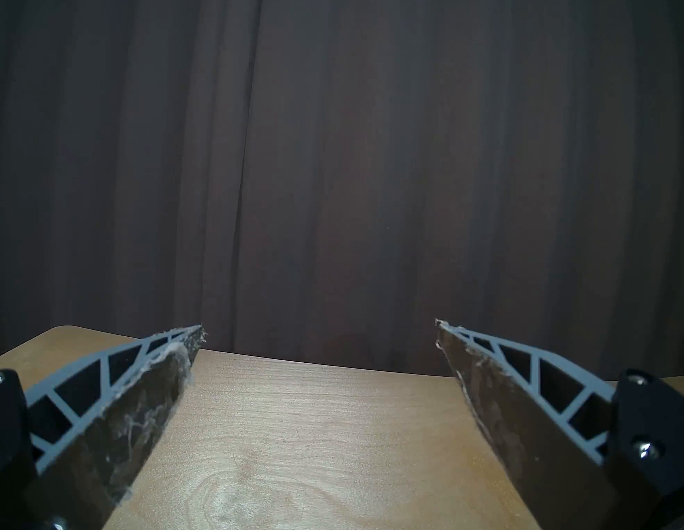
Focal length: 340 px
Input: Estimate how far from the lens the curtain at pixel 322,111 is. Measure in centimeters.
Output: 79.2 centimeters.
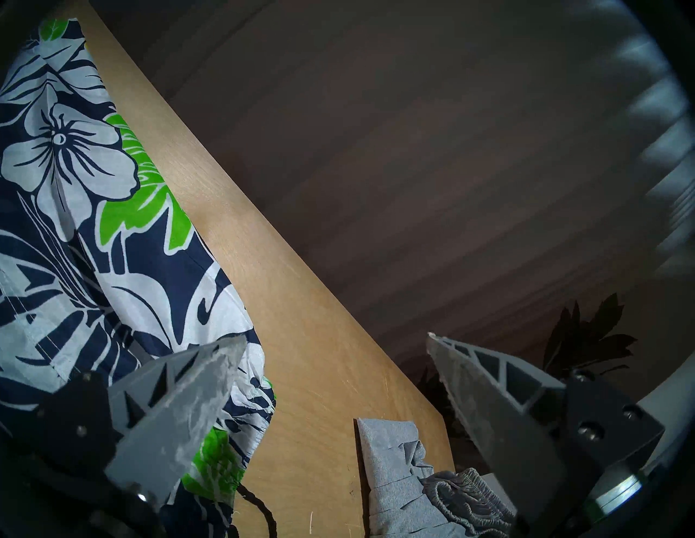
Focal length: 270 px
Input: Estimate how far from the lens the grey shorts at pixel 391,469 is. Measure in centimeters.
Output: 29.2 centimeters.
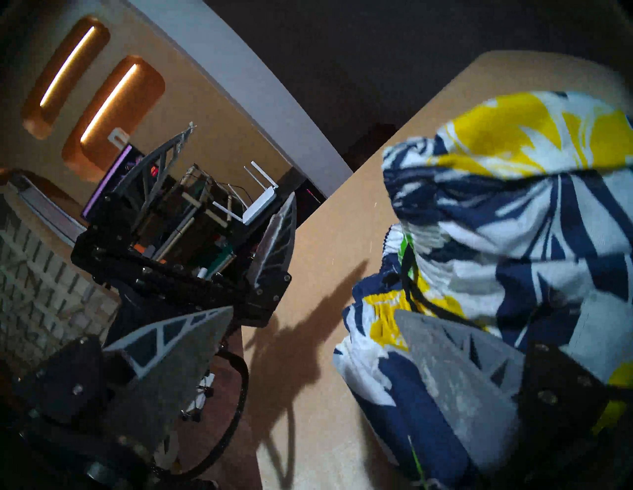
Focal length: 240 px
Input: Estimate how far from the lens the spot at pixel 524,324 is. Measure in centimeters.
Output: 10.2 centimeters.
